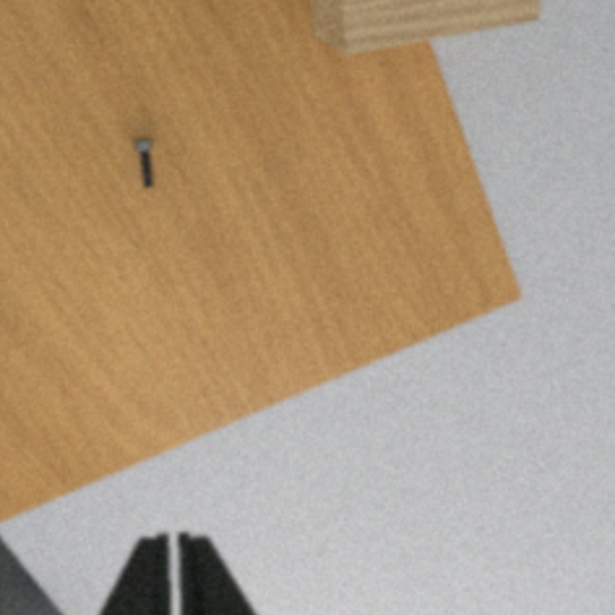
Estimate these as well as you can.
**What's the spatial distance between the point at (69, 506) and the bolt near (144, 152) (inches)? Leave out the unit.**
8.5

**Depth reading at the point at (501, 371) (inches)? Leave out the unit.**
15.6

**How much more depth does the point at (457, 264) have than the point at (89, 105) (inches)? Leave out the unit.**
2.5

**Camera-to-point at (553, 191) range (inches)? Leave out the unit.**
14.0

**Work out how far the point at (389, 472) is from the point at (501, 371). Report lengths in inches. Leave out the unit.**
3.3

